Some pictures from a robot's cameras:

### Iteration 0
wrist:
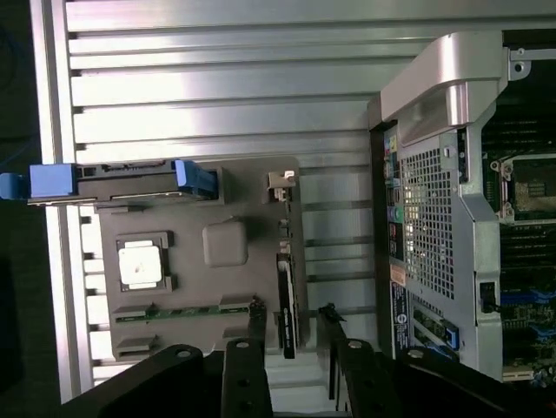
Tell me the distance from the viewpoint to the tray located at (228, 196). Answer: 0.366 metres

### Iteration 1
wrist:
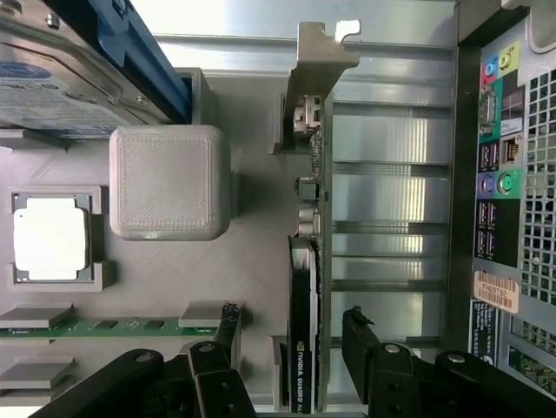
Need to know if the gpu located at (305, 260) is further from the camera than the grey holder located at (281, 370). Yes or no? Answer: no
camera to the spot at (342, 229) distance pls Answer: 0.234 metres
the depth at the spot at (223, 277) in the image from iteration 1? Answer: 0.225 metres

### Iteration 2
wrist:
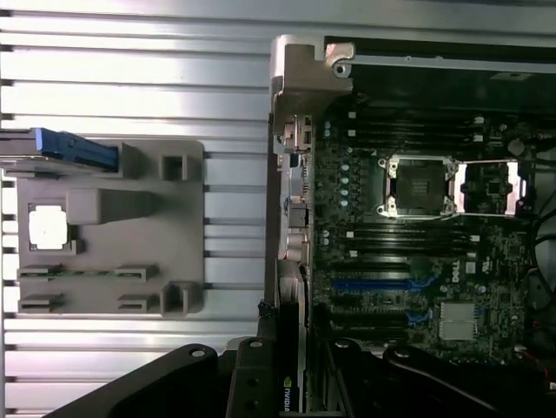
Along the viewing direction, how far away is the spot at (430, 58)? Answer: 0.249 metres
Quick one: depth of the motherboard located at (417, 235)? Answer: 0.404 metres
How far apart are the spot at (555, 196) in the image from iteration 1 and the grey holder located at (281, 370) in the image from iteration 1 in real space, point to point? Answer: 0.165 metres
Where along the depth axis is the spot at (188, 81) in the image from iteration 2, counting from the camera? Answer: 0.408 metres
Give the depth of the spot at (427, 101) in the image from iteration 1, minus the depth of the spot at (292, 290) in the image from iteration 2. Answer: 0.090 metres
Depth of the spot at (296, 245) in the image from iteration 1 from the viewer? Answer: 0.157 metres
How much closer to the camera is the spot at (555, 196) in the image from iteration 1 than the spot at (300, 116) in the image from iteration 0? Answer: 0.219 metres
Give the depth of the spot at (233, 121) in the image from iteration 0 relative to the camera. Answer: 0.376 metres
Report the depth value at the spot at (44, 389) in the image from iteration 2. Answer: 0.419 metres
